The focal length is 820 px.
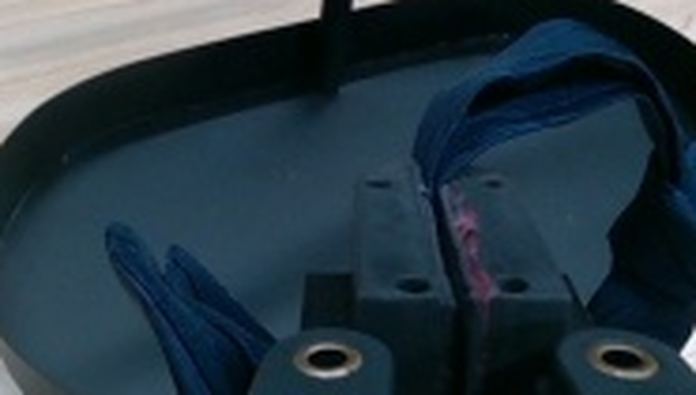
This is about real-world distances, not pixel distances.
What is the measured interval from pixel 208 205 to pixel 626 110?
0.188 metres

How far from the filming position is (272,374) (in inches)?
2.77

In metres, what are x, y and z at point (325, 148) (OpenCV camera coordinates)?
(-0.009, -0.019, 0.323)

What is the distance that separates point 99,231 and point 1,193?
3.4 cm

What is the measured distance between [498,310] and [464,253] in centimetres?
1.2

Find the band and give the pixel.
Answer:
(682, 201)

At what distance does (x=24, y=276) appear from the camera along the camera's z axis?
0.268 meters

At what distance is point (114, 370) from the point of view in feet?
0.822

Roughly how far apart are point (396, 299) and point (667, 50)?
0.317m

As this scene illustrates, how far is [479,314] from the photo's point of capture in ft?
0.265

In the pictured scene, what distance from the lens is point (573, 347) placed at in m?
0.074

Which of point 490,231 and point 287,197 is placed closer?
point 490,231

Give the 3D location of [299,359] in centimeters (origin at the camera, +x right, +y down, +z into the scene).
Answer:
(-0.4, 1.4, 7.3)

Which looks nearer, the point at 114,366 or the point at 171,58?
the point at 114,366

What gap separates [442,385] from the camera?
8.2 centimetres

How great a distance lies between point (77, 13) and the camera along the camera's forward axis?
366 millimetres

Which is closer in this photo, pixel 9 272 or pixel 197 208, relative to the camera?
pixel 9 272

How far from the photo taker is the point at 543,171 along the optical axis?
329 millimetres
